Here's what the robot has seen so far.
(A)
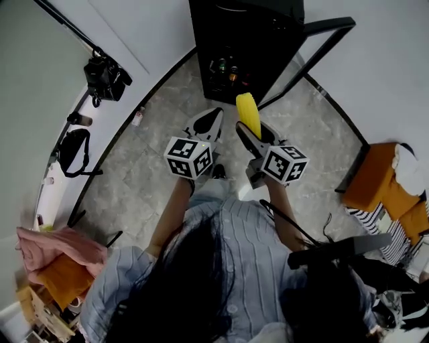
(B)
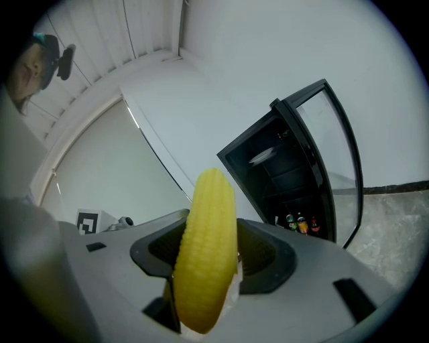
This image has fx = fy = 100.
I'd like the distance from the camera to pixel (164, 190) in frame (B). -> 1.001 meters
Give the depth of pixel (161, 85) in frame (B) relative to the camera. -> 0.896 meters
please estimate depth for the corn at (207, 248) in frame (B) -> 0.062 meters
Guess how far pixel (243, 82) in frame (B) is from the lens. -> 0.773 meters
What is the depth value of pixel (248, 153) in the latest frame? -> 0.654 meters
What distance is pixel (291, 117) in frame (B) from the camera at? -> 0.235 meters
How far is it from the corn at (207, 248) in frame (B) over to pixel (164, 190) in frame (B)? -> 1.095 meters
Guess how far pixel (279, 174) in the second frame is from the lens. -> 0.674 meters
